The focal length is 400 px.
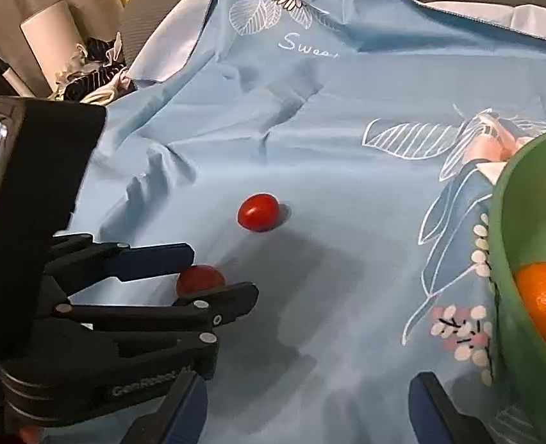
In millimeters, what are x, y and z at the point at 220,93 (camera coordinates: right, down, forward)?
(-71, -169, 496)

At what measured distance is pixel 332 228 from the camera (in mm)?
265

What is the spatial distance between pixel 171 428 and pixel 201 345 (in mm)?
64

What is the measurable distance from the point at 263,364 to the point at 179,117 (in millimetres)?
363

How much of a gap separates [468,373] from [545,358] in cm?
4.9

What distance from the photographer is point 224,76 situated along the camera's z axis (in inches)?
20.57

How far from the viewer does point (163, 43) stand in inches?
24.36

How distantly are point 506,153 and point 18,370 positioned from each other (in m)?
0.293

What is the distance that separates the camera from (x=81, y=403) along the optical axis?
106mm

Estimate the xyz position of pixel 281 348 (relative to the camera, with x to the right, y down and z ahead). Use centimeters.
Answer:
(0.4, 6.8, 20.7)

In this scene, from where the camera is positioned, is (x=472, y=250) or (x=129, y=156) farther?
(x=129, y=156)

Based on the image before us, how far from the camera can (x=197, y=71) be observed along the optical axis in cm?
55.5

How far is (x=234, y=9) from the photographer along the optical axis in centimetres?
53.4

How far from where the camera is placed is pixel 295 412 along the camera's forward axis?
0.571 ft

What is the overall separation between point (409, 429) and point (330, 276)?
0.110 meters

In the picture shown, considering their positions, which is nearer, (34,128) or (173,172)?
(34,128)

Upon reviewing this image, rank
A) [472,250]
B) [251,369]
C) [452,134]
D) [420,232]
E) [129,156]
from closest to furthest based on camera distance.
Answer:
[472,250] → [251,369] → [420,232] → [452,134] → [129,156]

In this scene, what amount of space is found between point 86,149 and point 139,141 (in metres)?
0.310

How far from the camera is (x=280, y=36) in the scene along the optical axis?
540mm

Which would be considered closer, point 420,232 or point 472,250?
point 472,250

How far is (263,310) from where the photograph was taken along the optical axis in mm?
230

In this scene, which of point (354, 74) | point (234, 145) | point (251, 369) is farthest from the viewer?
point (354, 74)

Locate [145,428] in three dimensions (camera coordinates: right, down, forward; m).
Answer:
(-0.030, 0.045, 0.077)
